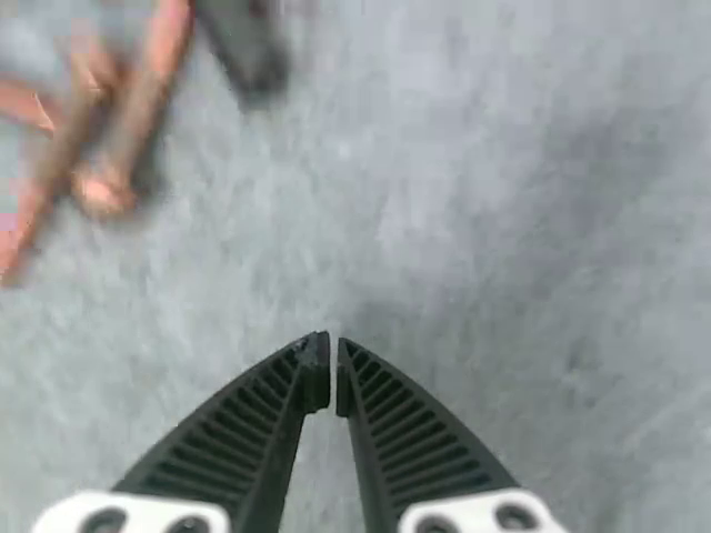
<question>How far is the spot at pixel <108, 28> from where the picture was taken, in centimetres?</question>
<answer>Its depth is about 16.4 cm.</answer>
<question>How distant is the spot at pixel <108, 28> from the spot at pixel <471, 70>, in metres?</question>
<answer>Looks like 0.120 m.</answer>
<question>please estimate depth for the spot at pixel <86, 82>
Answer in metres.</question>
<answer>0.148 m or so.</answer>
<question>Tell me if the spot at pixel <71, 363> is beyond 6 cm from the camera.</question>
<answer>yep</answer>
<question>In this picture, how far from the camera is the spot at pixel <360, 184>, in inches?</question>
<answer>Close to 6.3 in.</answer>
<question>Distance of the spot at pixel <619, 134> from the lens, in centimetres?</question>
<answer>Looks like 16.6 cm.</answer>
